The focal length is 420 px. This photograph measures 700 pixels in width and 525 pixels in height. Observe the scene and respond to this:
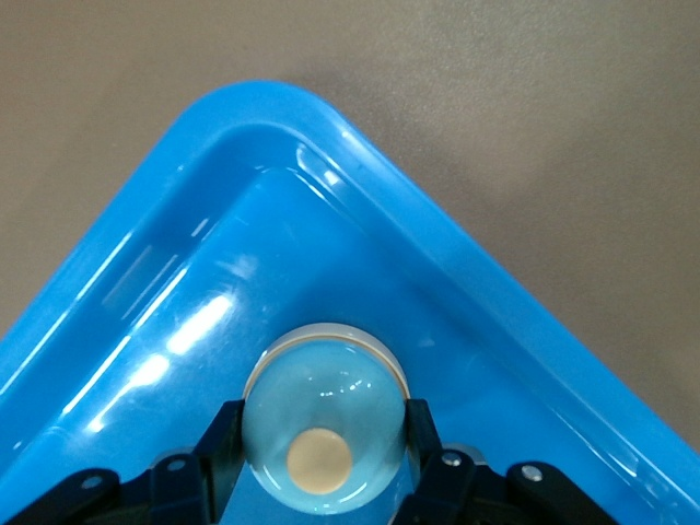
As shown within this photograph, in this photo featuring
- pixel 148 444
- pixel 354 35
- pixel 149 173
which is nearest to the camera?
pixel 149 173

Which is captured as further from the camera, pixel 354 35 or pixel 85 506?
pixel 354 35

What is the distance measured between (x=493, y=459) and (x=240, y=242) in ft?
0.437

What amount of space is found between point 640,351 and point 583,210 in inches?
2.36

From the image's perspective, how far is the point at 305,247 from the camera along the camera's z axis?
161 millimetres

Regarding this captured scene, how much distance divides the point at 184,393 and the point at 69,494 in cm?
7.4

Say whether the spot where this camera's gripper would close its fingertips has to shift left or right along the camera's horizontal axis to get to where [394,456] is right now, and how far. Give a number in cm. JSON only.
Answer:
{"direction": "right", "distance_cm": 2.4}

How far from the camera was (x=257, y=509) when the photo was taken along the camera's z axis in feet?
0.583

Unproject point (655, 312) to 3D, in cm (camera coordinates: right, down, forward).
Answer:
(11.5, 1.8, 15.9)

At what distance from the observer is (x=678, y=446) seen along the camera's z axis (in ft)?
0.440

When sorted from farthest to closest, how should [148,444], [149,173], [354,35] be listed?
[148,444], [354,35], [149,173]

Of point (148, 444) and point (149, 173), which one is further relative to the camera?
point (148, 444)

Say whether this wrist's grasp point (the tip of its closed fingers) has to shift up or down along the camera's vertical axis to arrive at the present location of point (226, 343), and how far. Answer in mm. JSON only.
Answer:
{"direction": "up", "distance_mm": 28}

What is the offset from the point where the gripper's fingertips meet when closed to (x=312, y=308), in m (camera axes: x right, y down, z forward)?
(-0.005, -0.042, 0.001)

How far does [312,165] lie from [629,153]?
11.4 centimetres

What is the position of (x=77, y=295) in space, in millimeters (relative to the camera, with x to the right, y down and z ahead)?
(-88, 10, 134)

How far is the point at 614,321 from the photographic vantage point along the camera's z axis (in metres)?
0.161

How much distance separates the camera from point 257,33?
6.01 inches

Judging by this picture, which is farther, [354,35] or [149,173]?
[354,35]

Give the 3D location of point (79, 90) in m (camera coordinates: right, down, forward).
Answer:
(-0.104, -0.066, 0.159)

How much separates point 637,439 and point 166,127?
7.73 inches

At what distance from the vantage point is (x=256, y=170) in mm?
152

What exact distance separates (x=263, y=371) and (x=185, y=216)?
5.9cm

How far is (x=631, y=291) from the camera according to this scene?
0.159 metres

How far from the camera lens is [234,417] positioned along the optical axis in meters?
0.142

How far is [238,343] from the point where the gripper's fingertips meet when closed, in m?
0.045

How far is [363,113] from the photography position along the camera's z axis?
15.5cm
